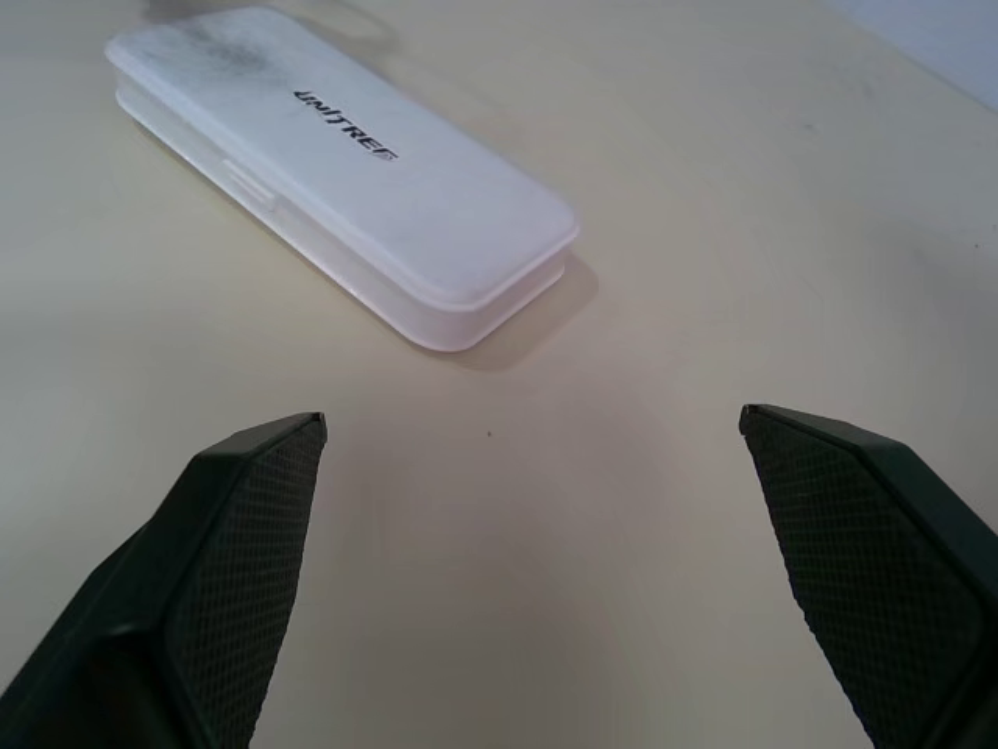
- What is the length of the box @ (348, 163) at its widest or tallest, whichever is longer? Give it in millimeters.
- It's 176 millimeters long.
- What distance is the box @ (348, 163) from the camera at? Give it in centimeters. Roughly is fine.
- Roughly 21 centimeters.
